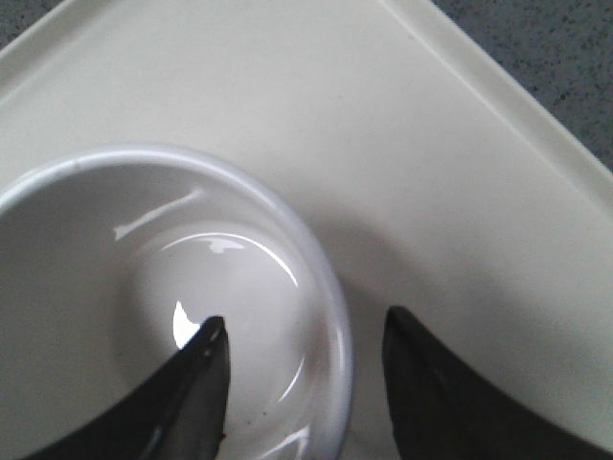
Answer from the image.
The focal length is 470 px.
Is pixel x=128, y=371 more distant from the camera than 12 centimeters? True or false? true
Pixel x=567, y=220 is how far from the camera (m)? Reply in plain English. The camera sees pixel x=567, y=220 at a depth of 0.189 meters.
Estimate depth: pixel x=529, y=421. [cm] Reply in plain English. From where the picture was taken, pixel x=529, y=421 is about 6.8 centimeters away.
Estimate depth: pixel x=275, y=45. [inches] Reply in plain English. Seen from the camera, pixel x=275, y=45 lies at a depth of 8.0 inches.
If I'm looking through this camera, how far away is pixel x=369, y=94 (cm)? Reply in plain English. From the viewpoint of this photo, pixel x=369, y=94 is 19.9 centimeters away.
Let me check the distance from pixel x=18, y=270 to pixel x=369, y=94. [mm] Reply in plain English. Measured point to point, pixel x=18, y=270 and pixel x=369, y=94 are 143 millimeters apart.
